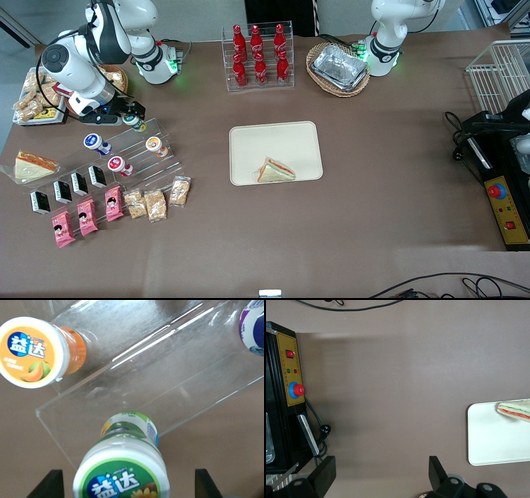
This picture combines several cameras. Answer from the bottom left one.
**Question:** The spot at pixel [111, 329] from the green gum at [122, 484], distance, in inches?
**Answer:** 10 in

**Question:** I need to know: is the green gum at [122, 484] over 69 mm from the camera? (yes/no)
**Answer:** yes

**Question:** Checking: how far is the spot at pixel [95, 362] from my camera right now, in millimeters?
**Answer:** 342 mm

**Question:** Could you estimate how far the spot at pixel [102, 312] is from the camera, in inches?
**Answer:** 13 in

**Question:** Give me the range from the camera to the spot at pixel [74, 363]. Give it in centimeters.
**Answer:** 22 cm

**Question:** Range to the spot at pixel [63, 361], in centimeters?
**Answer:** 18 cm

